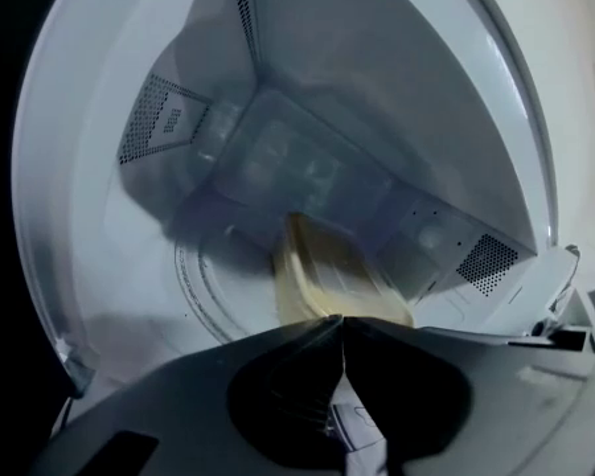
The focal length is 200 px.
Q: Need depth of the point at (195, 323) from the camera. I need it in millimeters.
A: 119 mm.
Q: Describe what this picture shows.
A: A gripper with dark fingers reaches into the pale interior of a microwave, where a yellowish container sits near the turntable.
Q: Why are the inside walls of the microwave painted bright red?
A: The inside walls aren't red; they are a pale whitish grey.
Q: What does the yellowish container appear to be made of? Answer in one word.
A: Plastic
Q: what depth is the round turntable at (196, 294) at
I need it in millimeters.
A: 134 mm.
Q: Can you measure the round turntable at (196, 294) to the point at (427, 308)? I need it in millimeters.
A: 238 mm.
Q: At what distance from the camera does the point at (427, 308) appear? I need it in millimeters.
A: 203 mm.
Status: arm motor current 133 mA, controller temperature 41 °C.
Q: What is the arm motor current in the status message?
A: The arm motor current is 133 mA.
